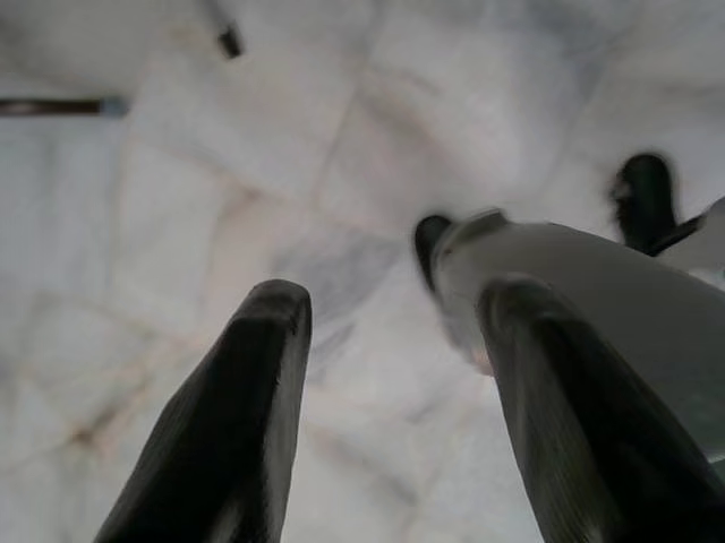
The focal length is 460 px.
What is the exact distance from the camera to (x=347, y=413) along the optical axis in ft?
2.242

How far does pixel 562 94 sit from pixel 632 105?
89 millimetres

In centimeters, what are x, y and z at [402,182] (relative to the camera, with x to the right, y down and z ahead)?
(4.7, -11.9, 61.5)

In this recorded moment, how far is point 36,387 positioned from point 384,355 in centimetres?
57.2

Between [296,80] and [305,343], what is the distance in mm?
575

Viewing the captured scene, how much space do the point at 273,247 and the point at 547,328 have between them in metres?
0.592

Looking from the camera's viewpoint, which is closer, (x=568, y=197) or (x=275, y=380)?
(x=275, y=380)

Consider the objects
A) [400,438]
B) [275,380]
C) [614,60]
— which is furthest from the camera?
[400,438]

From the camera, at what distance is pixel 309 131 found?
1.999 ft

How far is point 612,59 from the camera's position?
0.567 meters

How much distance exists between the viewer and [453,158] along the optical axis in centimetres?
60.6

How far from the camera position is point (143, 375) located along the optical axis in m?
0.703

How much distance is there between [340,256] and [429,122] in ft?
0.699

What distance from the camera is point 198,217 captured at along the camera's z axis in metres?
0.638

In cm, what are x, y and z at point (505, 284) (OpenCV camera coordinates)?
(2.9, 0.3, 9.8)

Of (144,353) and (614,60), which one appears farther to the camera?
(144,353)

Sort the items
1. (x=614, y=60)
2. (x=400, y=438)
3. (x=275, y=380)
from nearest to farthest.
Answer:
(x=275, y=380)
(x=614, y=60)
(x=400, y=438)

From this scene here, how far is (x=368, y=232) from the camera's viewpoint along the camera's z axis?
631mm

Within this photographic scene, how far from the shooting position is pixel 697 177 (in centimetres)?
59.2

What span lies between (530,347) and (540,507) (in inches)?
1.07

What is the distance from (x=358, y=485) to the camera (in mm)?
705

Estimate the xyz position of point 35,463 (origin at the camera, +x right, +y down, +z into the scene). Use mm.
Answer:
(-558, 323, 773)

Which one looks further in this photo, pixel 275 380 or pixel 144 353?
pixel 144 353
